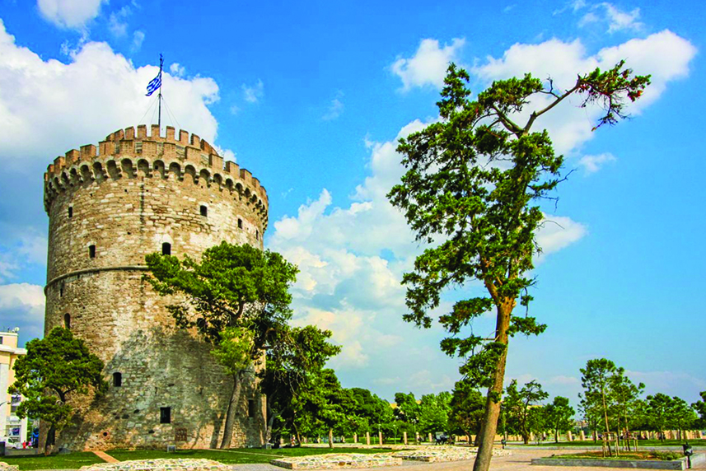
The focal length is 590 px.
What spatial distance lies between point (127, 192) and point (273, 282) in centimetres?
1057

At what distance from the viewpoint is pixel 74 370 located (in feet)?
93.9

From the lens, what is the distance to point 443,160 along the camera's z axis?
51.6 feet

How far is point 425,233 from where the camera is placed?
1505cm

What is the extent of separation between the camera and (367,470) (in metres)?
20.1

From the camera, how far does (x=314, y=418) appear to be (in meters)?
36.4

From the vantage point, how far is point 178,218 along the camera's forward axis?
32.9 meters

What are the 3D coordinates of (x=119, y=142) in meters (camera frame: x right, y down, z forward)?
(-13.26, -5.32, 33.30)

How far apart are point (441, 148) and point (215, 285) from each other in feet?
52.9

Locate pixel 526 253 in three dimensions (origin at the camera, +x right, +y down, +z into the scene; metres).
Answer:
(4.22, 0.43, 14.19)

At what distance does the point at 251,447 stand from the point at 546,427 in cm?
3030

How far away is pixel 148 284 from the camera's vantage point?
31.7 meters

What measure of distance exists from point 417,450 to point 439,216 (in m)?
17.1

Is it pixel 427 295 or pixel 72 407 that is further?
pixel 72 407

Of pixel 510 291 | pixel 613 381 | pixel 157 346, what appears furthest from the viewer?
pixel 157 346

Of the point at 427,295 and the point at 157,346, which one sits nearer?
the point at 427,295

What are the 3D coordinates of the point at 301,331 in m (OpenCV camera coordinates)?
(-2.74, 5.08, 30.94)

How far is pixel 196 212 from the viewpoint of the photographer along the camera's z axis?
33.6 m

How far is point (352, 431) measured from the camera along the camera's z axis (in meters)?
55.3

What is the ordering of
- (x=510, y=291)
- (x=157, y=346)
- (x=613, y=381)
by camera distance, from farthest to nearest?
(x=157, y=346), (x=613, y=381), (x=510, y=291)

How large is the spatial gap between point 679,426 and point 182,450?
37294 millimetres

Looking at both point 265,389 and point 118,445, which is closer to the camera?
point 118,445

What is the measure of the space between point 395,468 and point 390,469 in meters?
0.38
